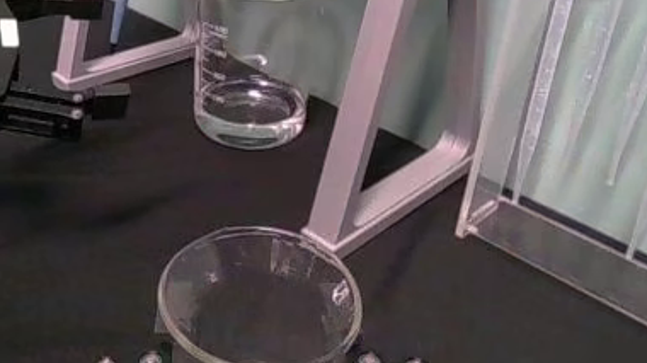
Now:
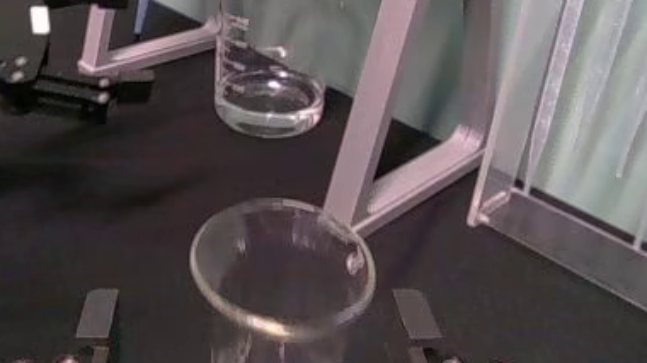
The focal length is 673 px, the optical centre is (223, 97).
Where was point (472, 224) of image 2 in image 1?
[461, 235]
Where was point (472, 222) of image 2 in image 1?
[460, 233]
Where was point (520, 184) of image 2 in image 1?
[508, 193]
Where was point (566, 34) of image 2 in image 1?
[554, 40]
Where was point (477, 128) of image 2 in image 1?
[463, 136]
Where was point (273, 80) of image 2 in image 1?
[253, 90]
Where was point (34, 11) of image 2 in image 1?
[3, 23]
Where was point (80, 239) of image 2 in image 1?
[56, 261]
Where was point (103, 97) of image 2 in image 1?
[76, 113]
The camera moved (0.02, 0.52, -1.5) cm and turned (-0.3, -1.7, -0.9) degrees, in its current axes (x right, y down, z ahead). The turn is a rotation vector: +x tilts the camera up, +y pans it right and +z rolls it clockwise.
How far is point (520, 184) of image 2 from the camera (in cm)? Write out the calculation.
In image 1: (508, 193)
Lens distortion: small
With the camera's turn undone = (508, 193) rotated by (0.3, 1.7, 0.9) degrees = (530, 195)
Parallax in y = 195 - 184 = 11 px
Pixels from centre = 195 - 97 = 98 px
Depth = (focal length × move down - pixels from centre × move ahead) / parallax = (673 × 0.52 - 98 × (-1.5)) / 11 = (349.96 - (-147)) / 11 = 496.96 / 11 = 45.2 cm
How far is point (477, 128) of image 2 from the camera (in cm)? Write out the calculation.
In image 1: (463, 136)
Lens distortion: small
With the camera's turn undone = (463, 136) rotated by (0.3, 1.7, 0.9) degrees = (485, 137)
Parallax in y = 137 - 128 = 9 px, too small to triangulate
Estimated depth ≈ 46.9 cm
